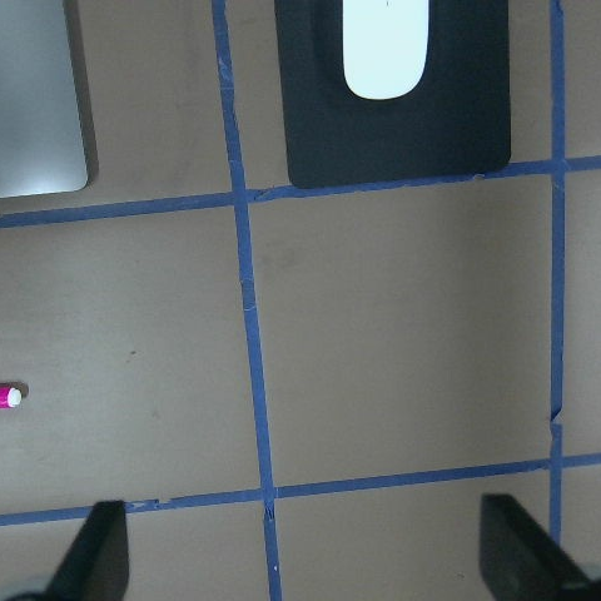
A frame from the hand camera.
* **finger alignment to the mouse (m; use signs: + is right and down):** (+0.08, -0.20)
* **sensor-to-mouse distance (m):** 0.40
